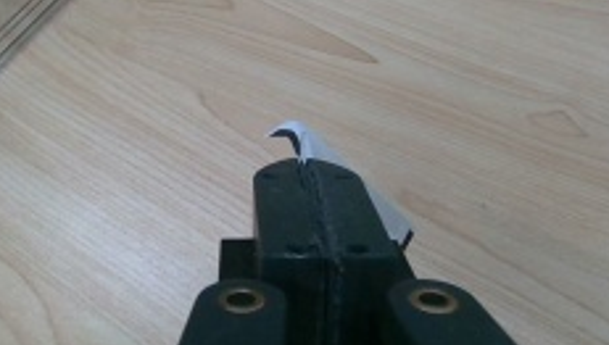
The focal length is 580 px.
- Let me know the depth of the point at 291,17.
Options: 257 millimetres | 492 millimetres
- 257 millimetres
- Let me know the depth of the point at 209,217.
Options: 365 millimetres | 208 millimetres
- 208 millimetres
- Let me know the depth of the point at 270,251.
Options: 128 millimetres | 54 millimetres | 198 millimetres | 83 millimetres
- 83 millimetres
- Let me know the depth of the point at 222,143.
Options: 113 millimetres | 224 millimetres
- 224 millimetres
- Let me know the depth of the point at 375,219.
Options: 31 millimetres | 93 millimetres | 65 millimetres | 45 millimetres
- 93 millimetres
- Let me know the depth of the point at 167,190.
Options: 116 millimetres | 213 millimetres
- 213 millimetres
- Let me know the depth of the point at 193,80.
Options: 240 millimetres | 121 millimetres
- 240 millimetres
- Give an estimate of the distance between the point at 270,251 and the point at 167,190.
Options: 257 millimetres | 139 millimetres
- 139 millimetres
